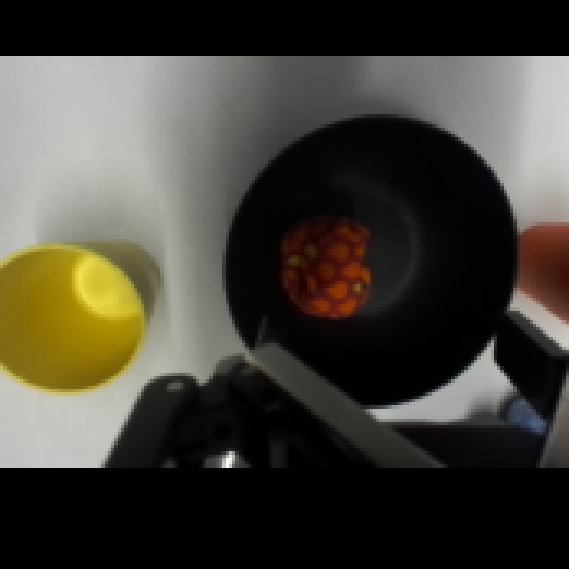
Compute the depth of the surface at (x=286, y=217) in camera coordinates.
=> About 10.5 in.
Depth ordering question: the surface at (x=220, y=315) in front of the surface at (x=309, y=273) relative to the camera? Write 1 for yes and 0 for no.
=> 0
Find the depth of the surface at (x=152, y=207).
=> Close to 10.6 in.
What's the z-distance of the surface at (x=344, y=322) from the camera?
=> It's 11.6 in away.
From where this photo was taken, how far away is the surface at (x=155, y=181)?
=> Its depth is about 10.5 in.
